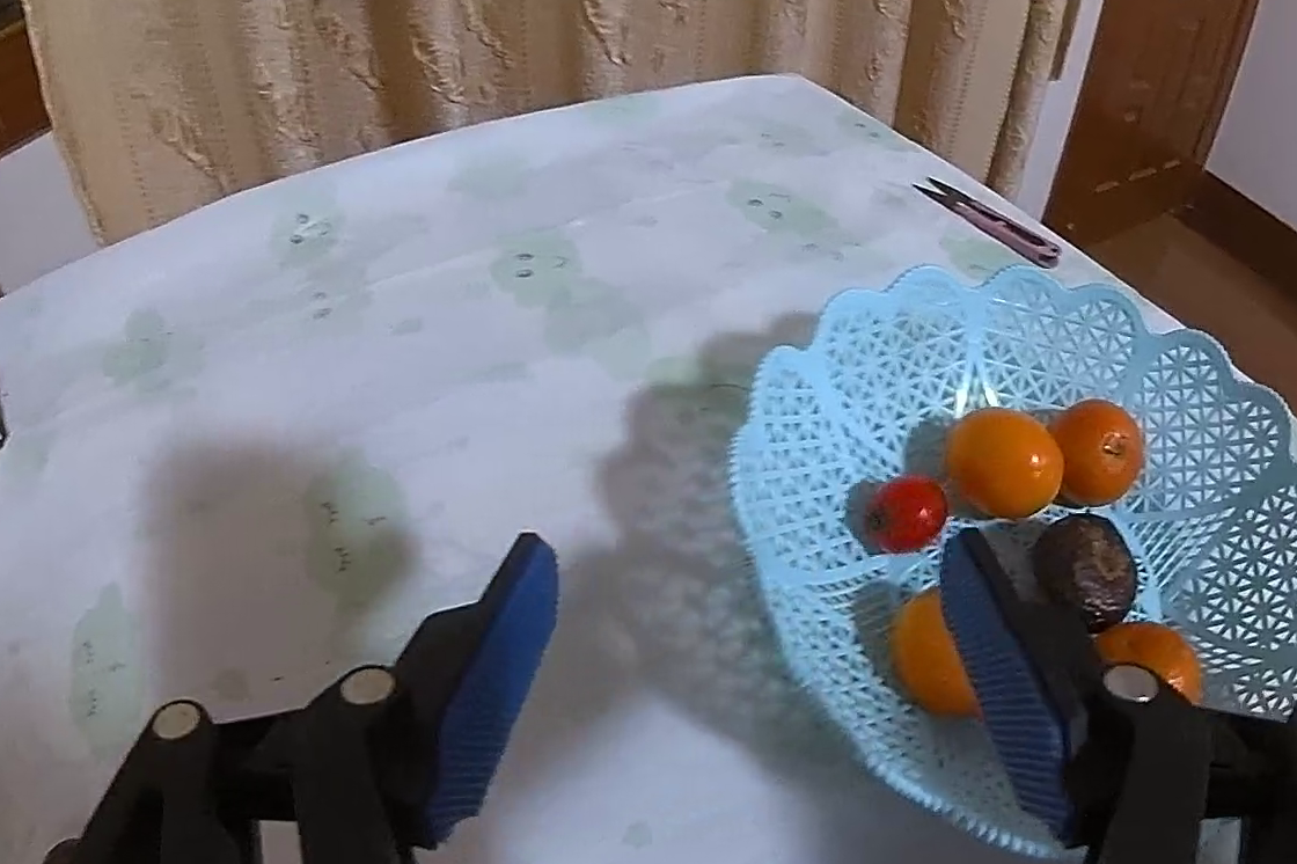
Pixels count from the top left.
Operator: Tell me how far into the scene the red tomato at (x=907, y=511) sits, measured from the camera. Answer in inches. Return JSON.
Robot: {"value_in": 8.6}
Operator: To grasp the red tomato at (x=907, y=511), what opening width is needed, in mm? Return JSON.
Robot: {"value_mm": 26}
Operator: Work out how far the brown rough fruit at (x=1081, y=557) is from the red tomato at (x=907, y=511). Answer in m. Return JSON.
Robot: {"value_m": 0.058}
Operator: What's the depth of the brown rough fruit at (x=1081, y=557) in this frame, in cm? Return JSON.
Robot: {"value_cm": 19.9}
